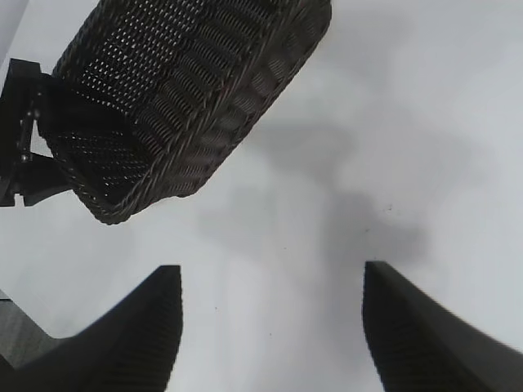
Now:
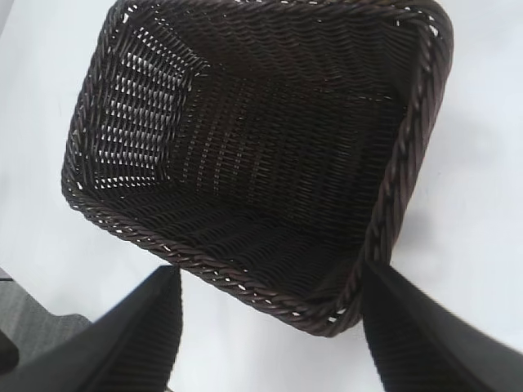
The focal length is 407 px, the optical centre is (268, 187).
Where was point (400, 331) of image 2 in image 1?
on the gripper
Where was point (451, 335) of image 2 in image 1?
on the gripper
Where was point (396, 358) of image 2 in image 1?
on the gripper
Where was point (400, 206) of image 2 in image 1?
moved
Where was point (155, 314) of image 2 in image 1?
on the gripper
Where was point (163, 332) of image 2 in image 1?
on the gripper
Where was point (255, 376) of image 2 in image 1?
out of view
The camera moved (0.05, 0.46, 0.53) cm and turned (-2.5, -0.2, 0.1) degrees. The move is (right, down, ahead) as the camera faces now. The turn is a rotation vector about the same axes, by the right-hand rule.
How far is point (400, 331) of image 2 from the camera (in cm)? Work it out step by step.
Match in image 1: it moves with the camera, so can't triangulate
Depth by eye ≈ 9.1 cm
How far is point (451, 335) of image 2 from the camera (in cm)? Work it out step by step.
Match in image 1: it moves with the camera, so can't triangulate
Depth by eye ≈ 7.7 cm
